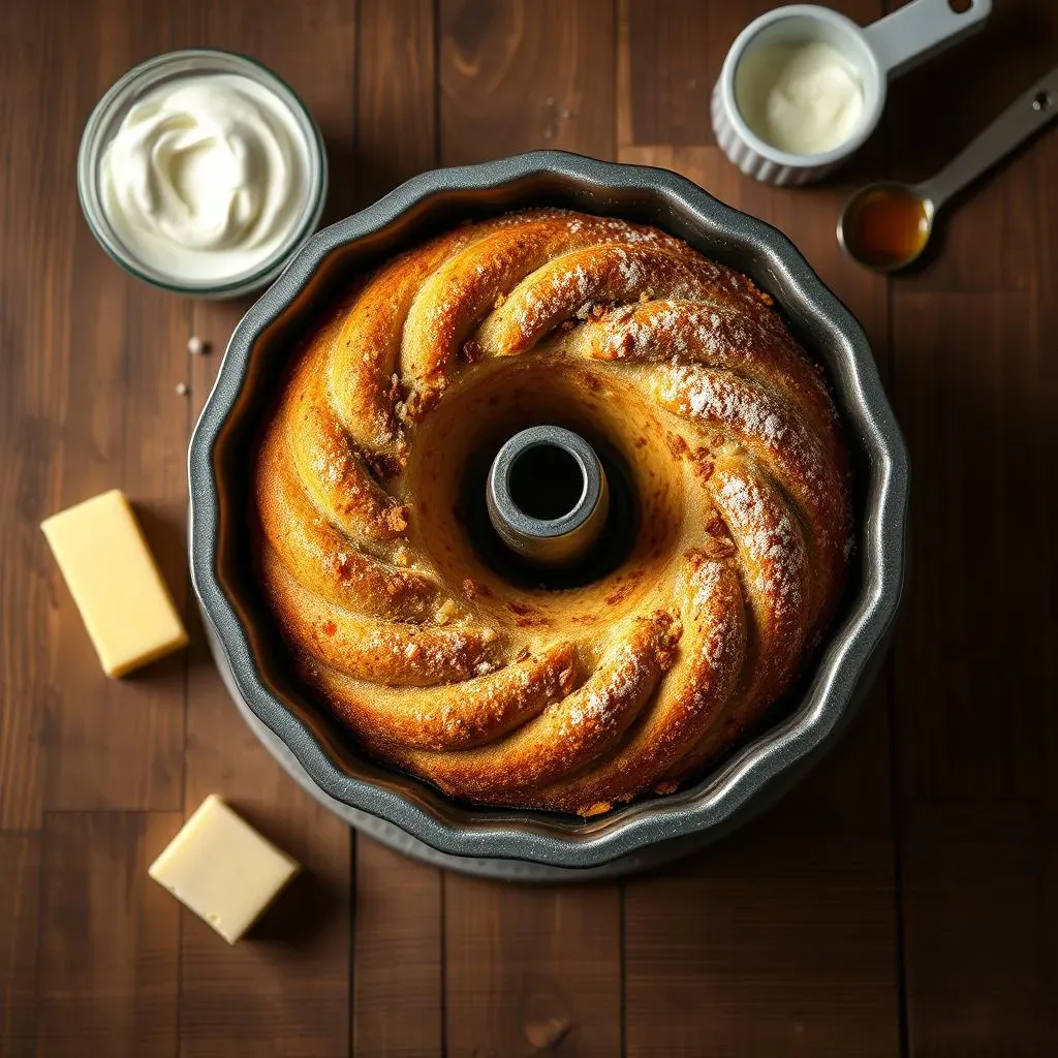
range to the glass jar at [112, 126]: 78.3 centimeters
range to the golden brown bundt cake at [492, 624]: 63.1 centimeters
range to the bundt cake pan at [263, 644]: 63.6 centimeters
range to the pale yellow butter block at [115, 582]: 77.4 centimeters
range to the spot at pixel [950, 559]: 78.6 centimeters
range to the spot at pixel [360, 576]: 61.9 centimeters
